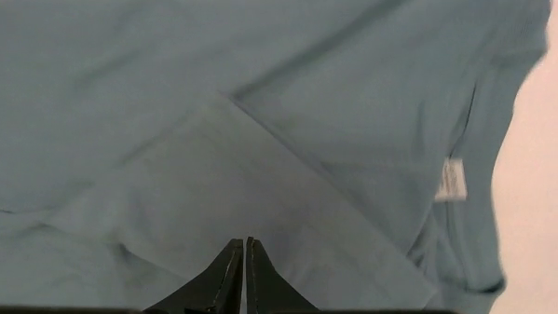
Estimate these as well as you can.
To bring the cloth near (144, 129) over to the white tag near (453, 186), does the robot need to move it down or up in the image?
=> down
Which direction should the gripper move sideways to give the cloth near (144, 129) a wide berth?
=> right
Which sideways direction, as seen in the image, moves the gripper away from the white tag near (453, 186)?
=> left
